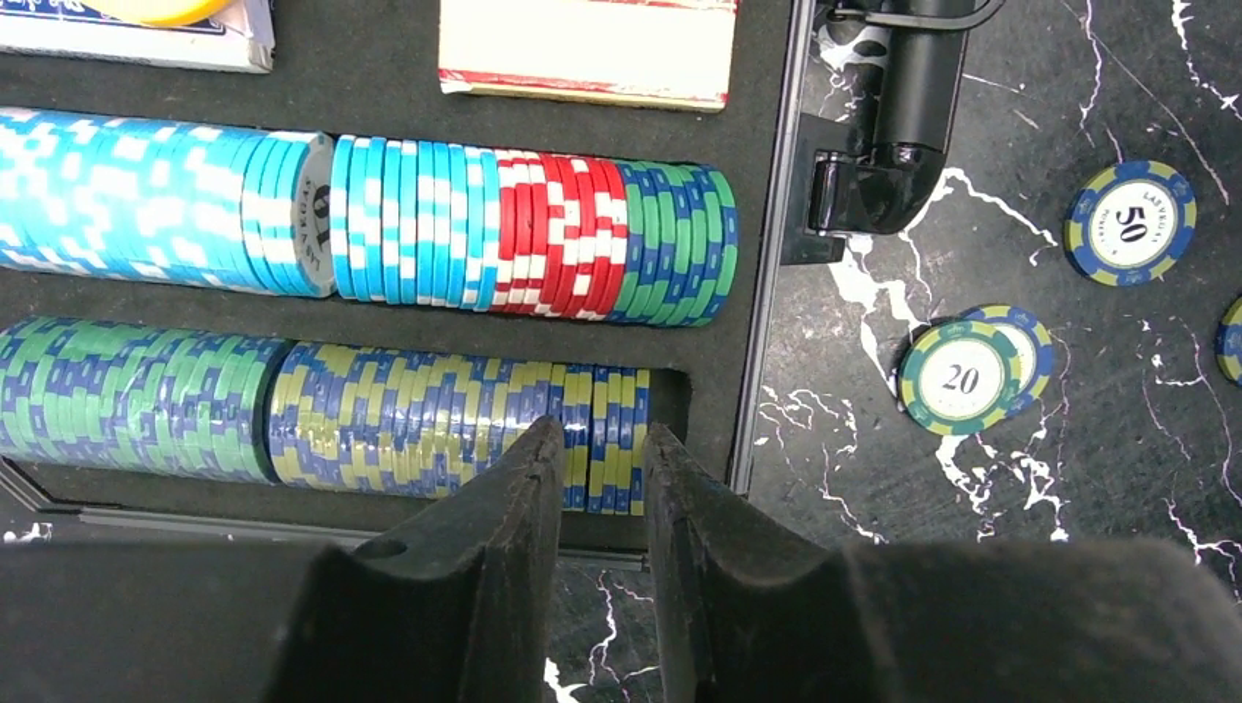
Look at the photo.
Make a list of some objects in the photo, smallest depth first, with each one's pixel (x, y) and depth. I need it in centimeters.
light blue poker chip: [356, 217]; 13.8 cm
light blue poker chip: [340, 177]; 13.9 cm
light blue poker chip: [257, 167]; 13.9 cm
light blue poker chip: [409, 186]; 13.9 cm
light blue poker chip: [459, 189]; 14.0 cm
light blue poker chip: [375, 169]; 14.0 cm
light blue poker chip: [491, 194]; 14.0 cm
light blue poker chip: [393, 167]; 14.1 cm
red white poker chip: [555, 191]; 14.1 cm
light blue poker chip: [298, 243]; 14.1 cm
red white poker chip: [506, 255]; 14.1 cm
red white poker chip: [615, 182]; 14.3 cm
light blue poker chip: [425, 150]; 14.4 cm
light blue poker chip: [472, 154]; 14.5 cm
light blue poker chip: [441, 277]; 14.5 cm
green blue poker chip: [1134, 221]; 20.1 cm
green blue poker chip: [960, 378]; 20.9 cm
green blue poker chip: [1034, 346]; 21.0 cm

